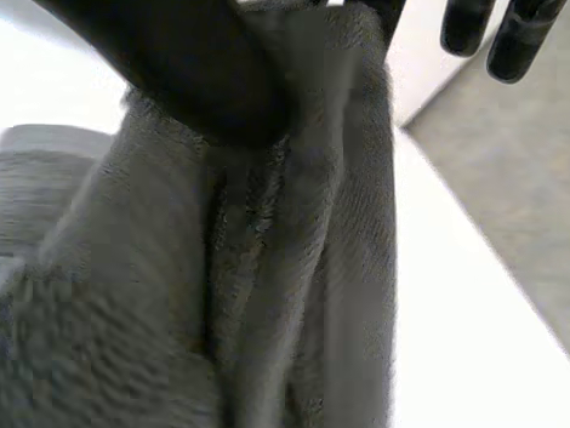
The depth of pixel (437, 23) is 70 centimetres.
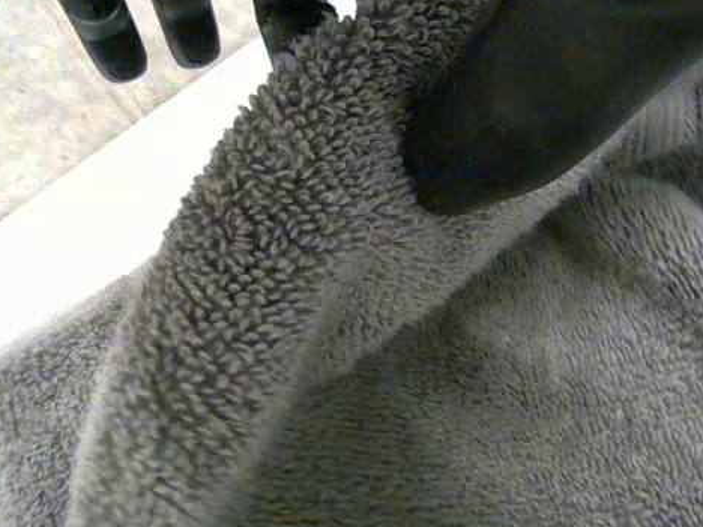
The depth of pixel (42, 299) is 45 centimetres.
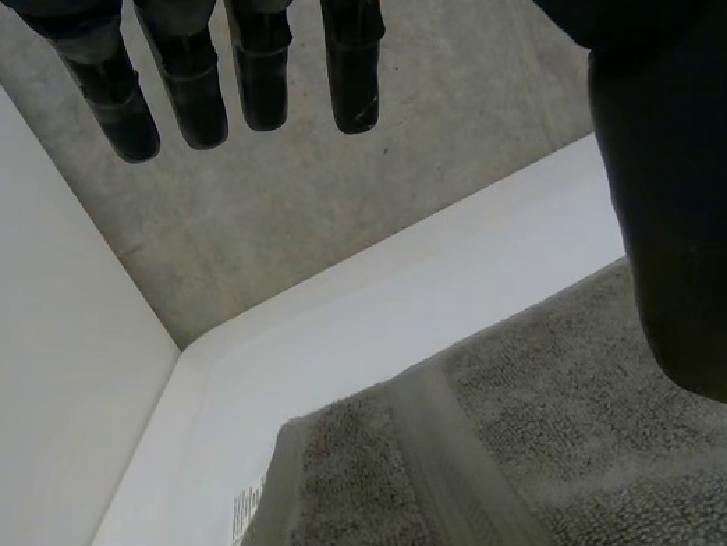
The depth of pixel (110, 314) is 58 centimetres.
